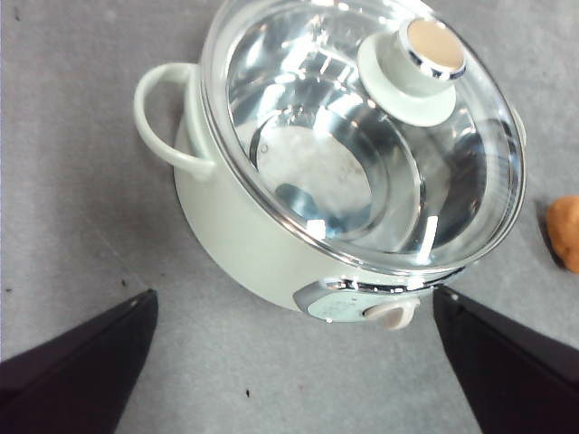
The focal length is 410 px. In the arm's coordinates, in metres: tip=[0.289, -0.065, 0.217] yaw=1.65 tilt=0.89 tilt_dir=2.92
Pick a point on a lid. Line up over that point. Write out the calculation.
Lid: at (356, 117)
Spot straight below the gripper: (203, 375)
Error right in the image: about 0.110 m
Error up in the image: about 0.222 m
Image right, in the arm's axes = (cos(yaw), sin(yaw)) = (cos(1.65), sin(1.65)) = (-0.079, 0.997)
Image up, in the arm's axes = (-sin(yaw), cos(yaw)) = (-0.997, -0.079)
Move = error right * image right + error up * image up = 0.110 * (-0.079, 0.997) + 0.222 * (-0.997, -0.079) = (-0.230, 0.092) m
Target = tip + move = (0.289, -0.065) + (-0.230, 0.092) = (0.059, 0.027) m
Length of the move = sqrt((-0.230)^2 + 0.092^2) = 0.248 m
Lined up already (within 0.02 m)? 0.248 >= 0.02, so no
